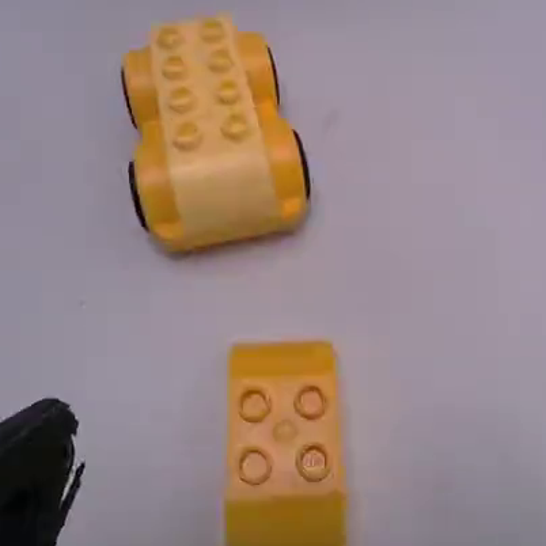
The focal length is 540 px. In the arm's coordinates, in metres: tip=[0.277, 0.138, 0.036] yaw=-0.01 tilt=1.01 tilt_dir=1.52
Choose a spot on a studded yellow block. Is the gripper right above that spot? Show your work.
Studded yellow block: pixel (287, 477)
Going straight down, the gripper lands at: (320, 470)
Gap right in the image ≈ -0.009 m
Gap up in the image ≈ -0.002 m
Image right, in the arm's axes = (cos(yaw), sin(yaw)) = (cos(-0.01), sin(-0.01)) = (1.000, -0.010)
Image up, in the arm's axes = (-sin(yaw), cos(yaw)) = (0.010, 1.000)
Move = gap right * image right + gap up * image up = -0.009 * (1.000, -0.010) + (-0.002) * (0.010, 1.000) = (-0.009, -0.002) m
Target = tip + move = (0.277, 0.138) + (-0.009, -0.002) = (0.268, 0.136) m
Length of the move = sqrt((-0.009)^2 + (-0.002)^2) = 0.009 m
Lined up (within 0.02 m)? 0.009 < 0.02, so yes
